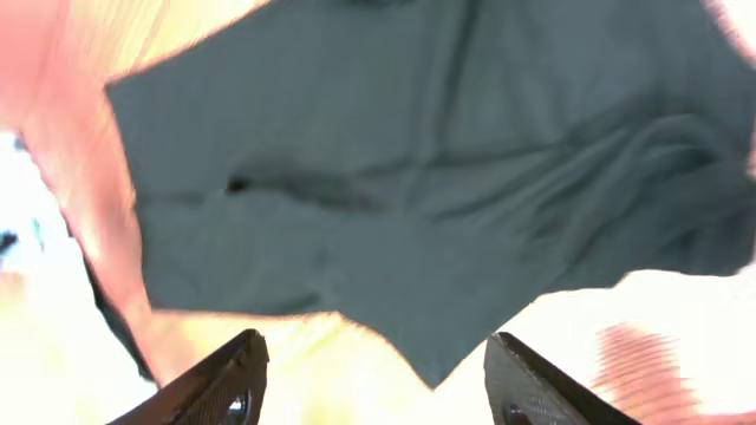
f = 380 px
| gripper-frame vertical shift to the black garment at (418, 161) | 2 centimetres down |
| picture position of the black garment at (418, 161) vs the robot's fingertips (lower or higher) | higher |
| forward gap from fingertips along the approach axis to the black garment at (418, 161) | 23 centimetres |
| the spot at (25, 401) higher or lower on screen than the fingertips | lower |
